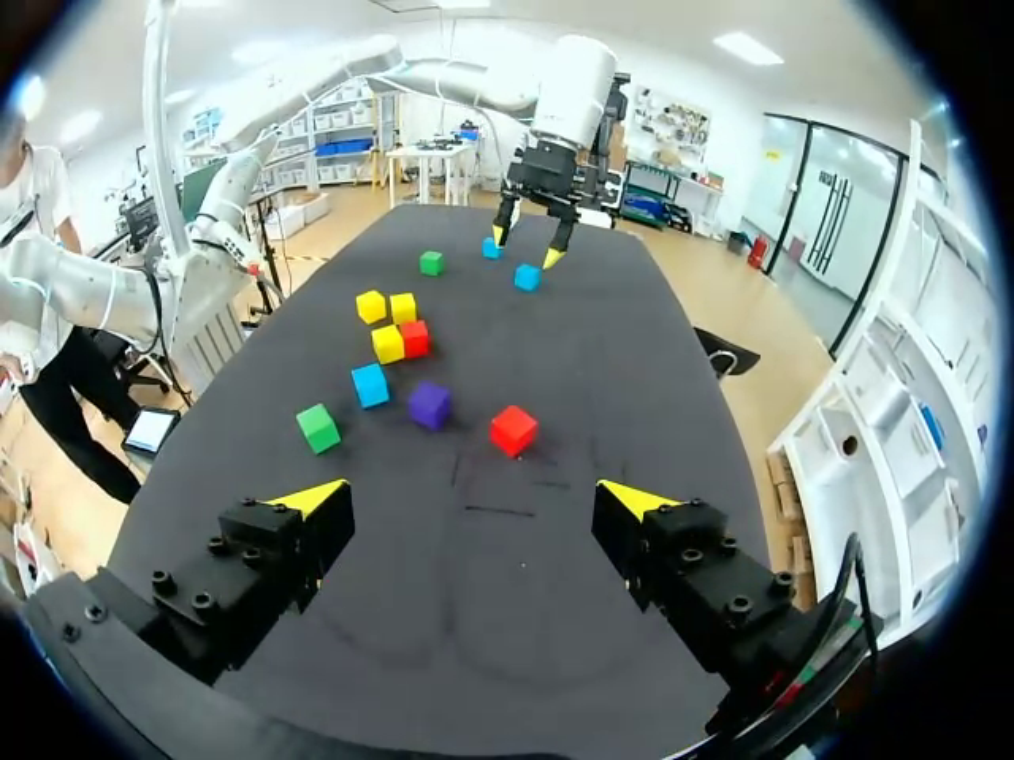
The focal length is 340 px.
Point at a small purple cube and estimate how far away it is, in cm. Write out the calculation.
Position in the image: (431, 399)
Edge pixels: (411, 395), (449, 415)
Apparent span = √((449 − 411)² + (415 − 395)²) = 43 px
Actual span ≈ 4.1 cm
Distance from the camera = focal length × actual span / apparent span = 340 × 4.1 / 43 = 32.4 cm
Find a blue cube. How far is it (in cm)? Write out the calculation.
Position in the image: (368, 379)
Edge pixels: (364, 366), (377, 404)
Apparent span = √((377 − 364)² + (404 − 366)²) = 40 px
Actual span ≈ 4.0 cm
Distance from the camera = focal length × actual span / apparent span = 340 × 4.0 / 40 = 34.0 cm
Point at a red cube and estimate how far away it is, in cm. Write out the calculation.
Position in the image: (512, 431)
Edge pixels: (498, 445), (528, 415)
Apparent span = √((528 − 498)² + (445 − 415)²) = 42 px
Actual span ≈ 3.9 cm
Distance from the camera = focal length × actual span / apparent span = 340 × 3.9 / 42 = 31.6 cm
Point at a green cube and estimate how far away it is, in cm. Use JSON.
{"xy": [314, 420], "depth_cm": 27.5}
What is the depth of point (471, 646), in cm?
17.4
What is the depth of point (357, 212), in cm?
309.9
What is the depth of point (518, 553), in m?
0.23
